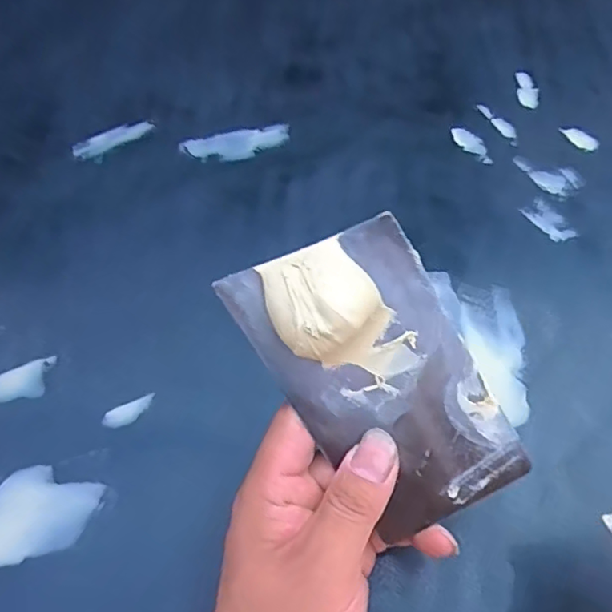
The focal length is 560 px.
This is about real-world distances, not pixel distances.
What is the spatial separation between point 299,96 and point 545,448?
319 mm

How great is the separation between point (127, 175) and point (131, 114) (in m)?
0.074

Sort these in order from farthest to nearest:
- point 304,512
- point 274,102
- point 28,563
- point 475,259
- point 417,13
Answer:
point 417,13 > point 274,102 > point 475,259 > point 28,563 > point 304,512

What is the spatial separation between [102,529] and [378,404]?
0.172m

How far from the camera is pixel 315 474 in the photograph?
241 mm

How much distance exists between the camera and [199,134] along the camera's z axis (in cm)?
43.1

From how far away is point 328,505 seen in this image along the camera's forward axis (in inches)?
8.78

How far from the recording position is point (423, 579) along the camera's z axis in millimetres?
280

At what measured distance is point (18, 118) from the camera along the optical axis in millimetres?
450

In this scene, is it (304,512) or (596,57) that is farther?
(596,57)

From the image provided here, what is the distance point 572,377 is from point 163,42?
43.2cm

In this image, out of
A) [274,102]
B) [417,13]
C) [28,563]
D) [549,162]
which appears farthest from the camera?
[417,13]

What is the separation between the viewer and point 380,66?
18.51 inches

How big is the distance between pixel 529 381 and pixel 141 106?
0.360 m

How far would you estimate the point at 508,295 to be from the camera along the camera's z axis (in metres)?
0.353

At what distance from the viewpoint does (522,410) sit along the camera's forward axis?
1.040ft

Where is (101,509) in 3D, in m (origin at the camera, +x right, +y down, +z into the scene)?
(-0.111, 0.110, 0.304)

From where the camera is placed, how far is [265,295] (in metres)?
0.216

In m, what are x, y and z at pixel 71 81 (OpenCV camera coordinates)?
(-0.196, -0.188, 0.470)

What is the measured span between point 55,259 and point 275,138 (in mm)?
180

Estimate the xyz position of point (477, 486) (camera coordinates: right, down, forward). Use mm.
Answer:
(73, 77, 241)

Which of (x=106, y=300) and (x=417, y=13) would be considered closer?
(x=106, y=300)

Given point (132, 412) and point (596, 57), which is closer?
point (132, 412)
